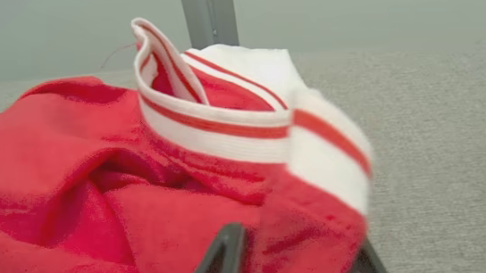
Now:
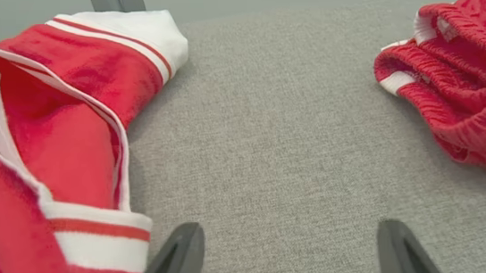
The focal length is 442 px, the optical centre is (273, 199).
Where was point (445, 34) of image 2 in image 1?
out of view
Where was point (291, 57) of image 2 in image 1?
[412, 110]
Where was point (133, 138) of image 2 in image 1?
hidden
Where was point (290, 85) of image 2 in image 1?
[415, 145]
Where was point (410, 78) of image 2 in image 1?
out of view
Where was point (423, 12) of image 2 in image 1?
out of view
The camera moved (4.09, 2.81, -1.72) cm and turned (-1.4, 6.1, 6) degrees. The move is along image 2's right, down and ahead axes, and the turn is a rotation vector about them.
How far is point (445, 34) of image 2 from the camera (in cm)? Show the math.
Match in image 1: out of view, so can't triangulate
Depth ≈ 25.0 cm
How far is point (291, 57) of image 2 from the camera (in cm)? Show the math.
Match in image 1: (412, 110)
Lens distortion: small
With the camera's turn undone = (412, 110) rotated by (1.4, -6.1, -6) degrees = (352, 90)
Shift in x = 352 − 291 = 61 px
Pixels from centre = 352 − 273 = 79 px
Depth = (focal length × move right − pixels from centre × move ahead) / shift = (442 × 4.09 − 79 × (-1.72)) / 61 = (1807.78 − (-135.88)) / 61 = 1943.66 / 61 = 31.9 cm
